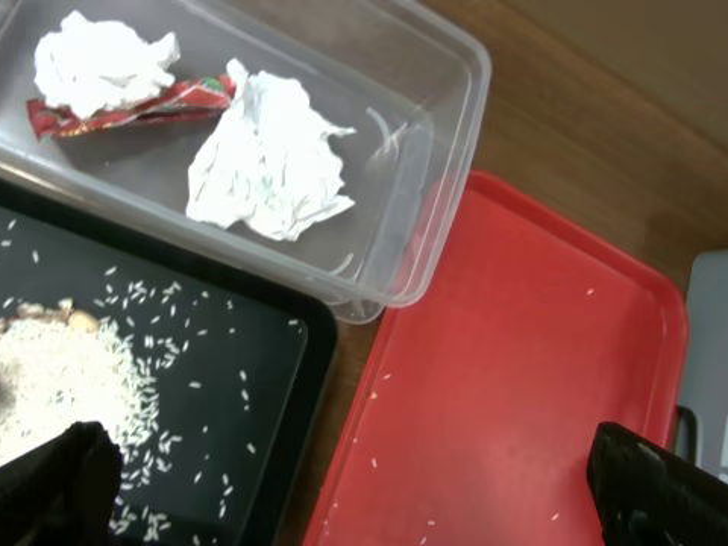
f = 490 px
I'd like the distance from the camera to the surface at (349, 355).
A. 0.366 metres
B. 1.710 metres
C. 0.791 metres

A

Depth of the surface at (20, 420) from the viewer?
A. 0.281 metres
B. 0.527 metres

A

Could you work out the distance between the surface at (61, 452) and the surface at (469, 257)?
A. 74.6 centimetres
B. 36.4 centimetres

B

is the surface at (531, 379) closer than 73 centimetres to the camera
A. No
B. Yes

B

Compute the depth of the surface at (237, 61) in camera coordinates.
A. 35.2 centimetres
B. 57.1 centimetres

A

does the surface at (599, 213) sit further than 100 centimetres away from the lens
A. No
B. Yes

A

